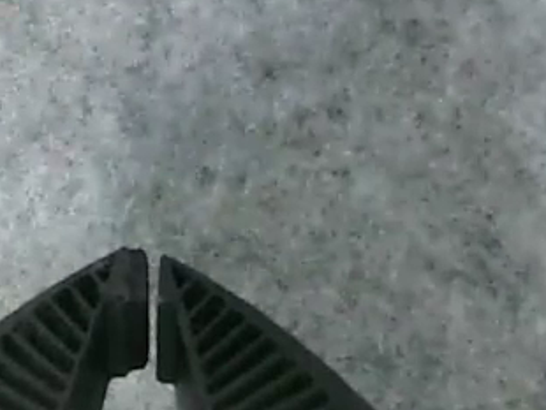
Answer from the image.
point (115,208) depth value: 5.2 inches.
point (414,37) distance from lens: 4.9 inches.
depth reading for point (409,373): 5.0 inches.
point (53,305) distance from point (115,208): 1.1 inches.
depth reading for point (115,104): 5.2 inches.
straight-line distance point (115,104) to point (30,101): 0.6 inches.
